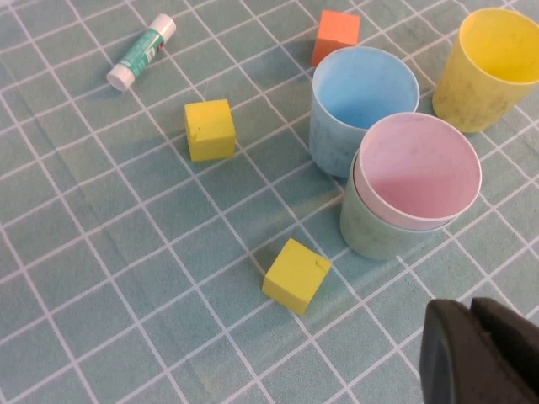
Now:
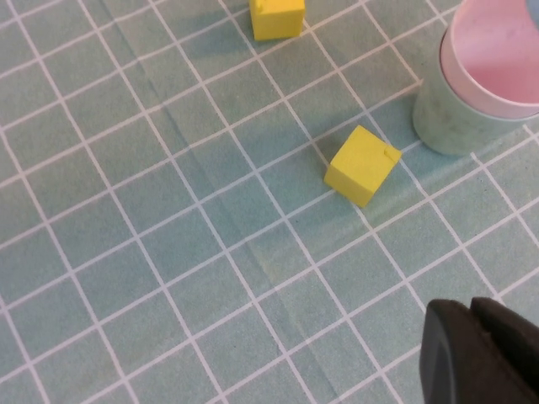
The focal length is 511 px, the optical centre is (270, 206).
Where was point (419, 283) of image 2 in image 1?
[360, 388]
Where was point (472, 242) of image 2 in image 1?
[406, 343]
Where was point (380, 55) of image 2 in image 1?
[307, 171]
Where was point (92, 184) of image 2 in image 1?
[29, 311]
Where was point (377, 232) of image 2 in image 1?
[316, 339]
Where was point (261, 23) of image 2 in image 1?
[196, 148]
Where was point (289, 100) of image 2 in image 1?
[226, 215]
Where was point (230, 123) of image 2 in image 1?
[169, 240]
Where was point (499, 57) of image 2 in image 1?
[409, 173]
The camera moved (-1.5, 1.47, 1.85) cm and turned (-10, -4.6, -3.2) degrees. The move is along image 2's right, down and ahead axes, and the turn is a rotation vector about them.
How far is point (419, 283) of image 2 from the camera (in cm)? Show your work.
Same point in image 1: (360, 388)
Lens distortion: small
With the camera's turn undone = (360, 388) rotated by (10, 4.6, 3.2) degrees = (390, 300)
Shift in x = 390 - 419 = -29 px
Pixels from centre = 390 - 270 = 120 px
Depth = (focal length * move right - pixels from centre * move ahead) / shift = (511 * (-1.5) - 120 * 1.85) / (-29) = (-766.5 - 222) / (-29) = -988.5 / (-29) = 34.1 cm
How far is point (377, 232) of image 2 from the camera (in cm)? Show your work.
Same point in image 1: (316, 339)
Lens distortion: small
With the camera's turn undone = (316, 339) rotated by (10, 4.6, 3.2) degrees = (351, 251)
Shift in x = 351 - 377 = -26 px
Pixels from centre = 351 - 270 = 81 px
Depth = (focal length * move right - pixels from centre * move ahead) / shift = (511 * (-1.5) - 81 * 1.85) / (-26) = (-766.5 - 149.85) / (-26) = -916.35 / (-26) = 35.2 cm
